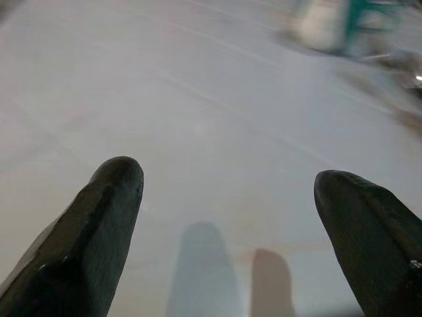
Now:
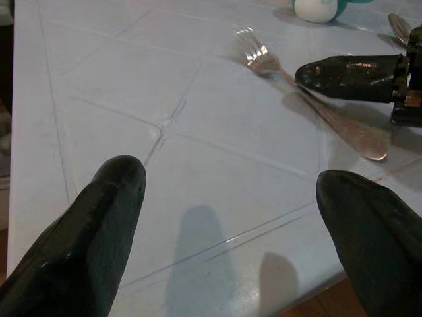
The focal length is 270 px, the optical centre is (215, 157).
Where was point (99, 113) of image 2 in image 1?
[24, 112]
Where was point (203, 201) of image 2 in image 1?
hidden
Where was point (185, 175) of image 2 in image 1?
[54, 193]
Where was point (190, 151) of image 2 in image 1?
[80, 168]
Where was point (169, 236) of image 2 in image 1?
out of view
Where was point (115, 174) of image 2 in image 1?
on the gripper
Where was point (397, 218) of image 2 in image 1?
on the gripper
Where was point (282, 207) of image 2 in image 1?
[132, 258]
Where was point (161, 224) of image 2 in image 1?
out of view
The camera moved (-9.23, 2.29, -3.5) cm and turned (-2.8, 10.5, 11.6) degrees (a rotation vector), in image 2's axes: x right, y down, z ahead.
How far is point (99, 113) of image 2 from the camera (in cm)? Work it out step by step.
Match in image 1: (24, 112)
Lens distortion: small
Corrected for the turn = (24, 112) rotated by (2.8, -10.5, -11.6) degrees = (-72, 142)
Parallax in x = -72 − 99 = -171 px
Pixels from centre = -72 − 215 = -287 px
Depth = (focal length × move right − pixels from centre × move ahead) ÷ parallax = (270 × (-9.23) − (-287) × (-3.5)) ÷ (-171) = (-2492.1 − 1004.5) ÷ (-171) = -3496.6 ÷ (-171) = 20.4 cm
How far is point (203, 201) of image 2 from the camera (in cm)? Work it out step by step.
Match in image 1: hidden, so can't triangulate
Depth by eye ≈ 15.5 cm
